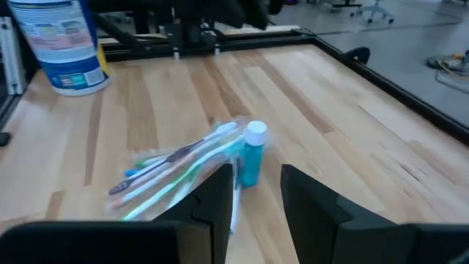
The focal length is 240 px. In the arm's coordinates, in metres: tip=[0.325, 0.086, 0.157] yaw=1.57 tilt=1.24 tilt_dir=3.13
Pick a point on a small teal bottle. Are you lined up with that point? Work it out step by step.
Small teal bottle: at (253, 153)
Where the gripper would land if lowered straight down: below the picture
Offset right in the picture ≈ 0.014 m
Offset up in the picture ≈ 0.131 m
Picture right, in the arm's axes = (cos(yaw), sin(yaw)) = (cos(1.57), sin(1.57)) = (0.001, 1.000)
Picture up, in the arm's axes = (-sin(yaw), cos(yaw)) = (-1.000, 0.001)
Move = offset right × picture right + offset up × picture up = 0.014 × (0.001, 1.000) + 0.131 × (-1.000, 0.001) = (-0.131, 0.014) m
New position = tip + move = (0.325, 0.086) + (-0.131, 0.014) = (0.194, 0.100) m
Length of the move = √((-0.131)² + 0.014²) = 0.132 m
Lined up (within 0.02 m)? 0.132 ≥ 0.02, so no
